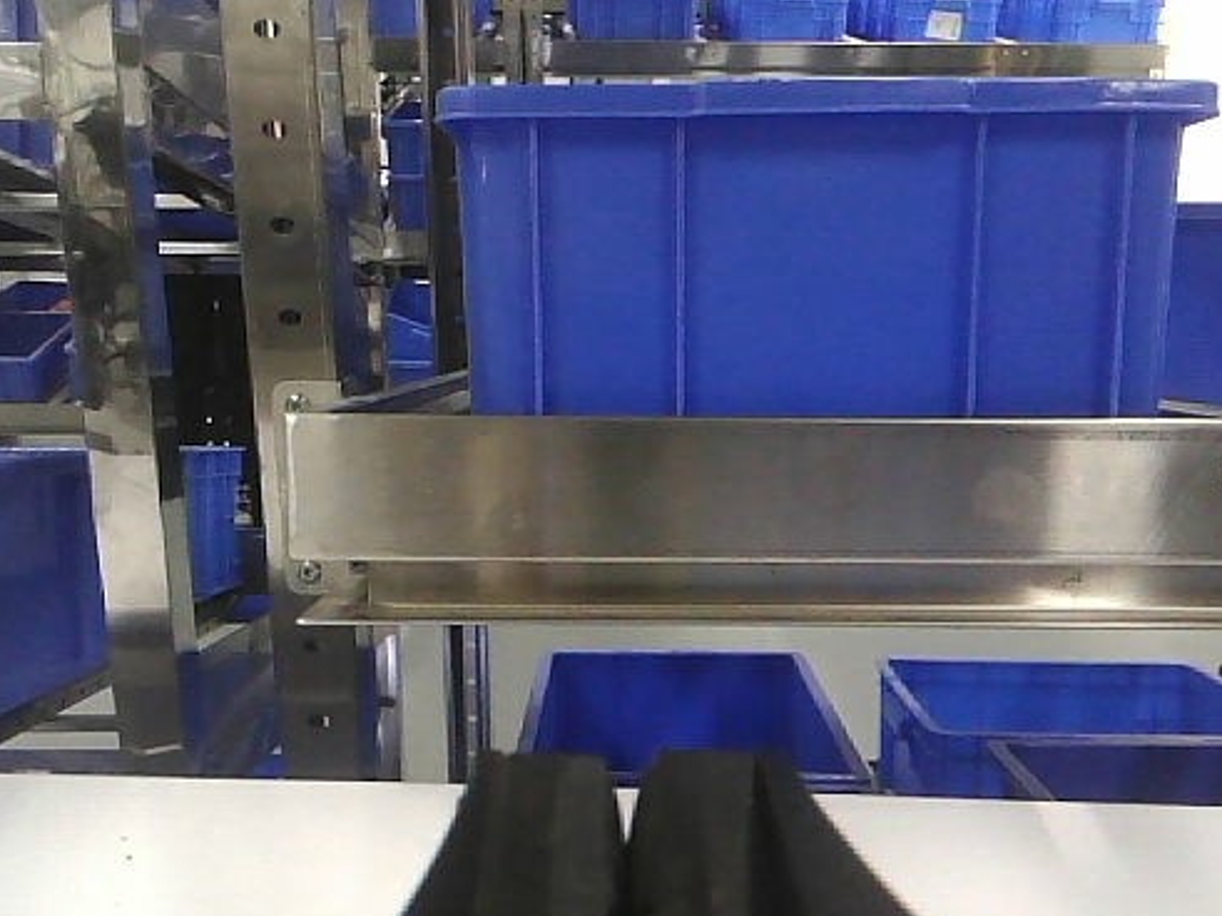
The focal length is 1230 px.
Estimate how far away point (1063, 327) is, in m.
0.592
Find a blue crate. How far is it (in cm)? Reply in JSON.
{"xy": [994, 212], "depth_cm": 58.2}
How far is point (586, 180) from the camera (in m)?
0.578
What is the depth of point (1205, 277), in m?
1.126
